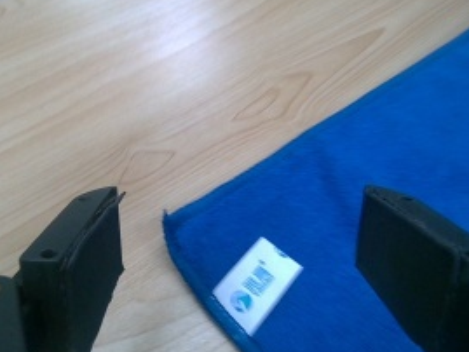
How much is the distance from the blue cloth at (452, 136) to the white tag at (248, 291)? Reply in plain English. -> Roughly 138 mm.
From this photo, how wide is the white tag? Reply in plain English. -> About 20 mm across.
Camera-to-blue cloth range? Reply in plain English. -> It's roughly 194 mm from the lens.
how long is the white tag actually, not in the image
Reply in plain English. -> It comes to about 34 mm.
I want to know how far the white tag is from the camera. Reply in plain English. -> Its depth is about 150 mm.
